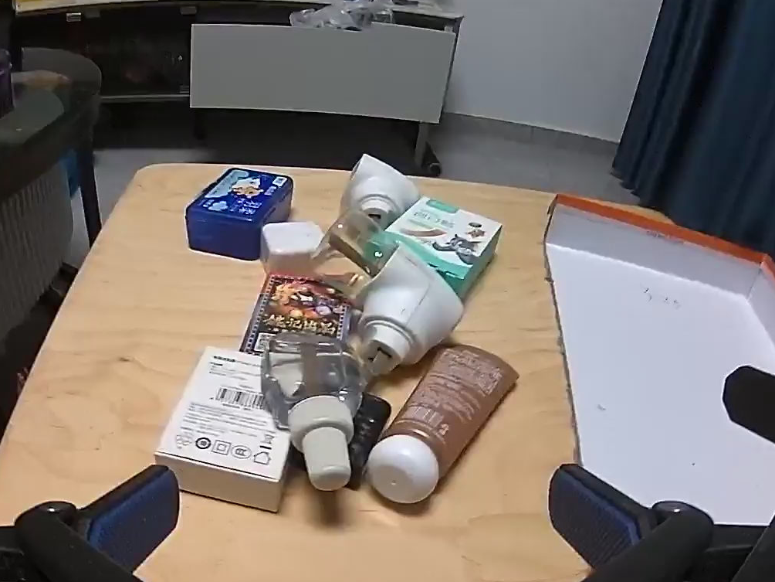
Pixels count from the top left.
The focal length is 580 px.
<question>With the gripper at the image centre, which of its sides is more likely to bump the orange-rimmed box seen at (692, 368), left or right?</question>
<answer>right</answer>
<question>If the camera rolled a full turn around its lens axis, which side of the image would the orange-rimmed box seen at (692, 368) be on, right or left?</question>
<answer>right</answer>
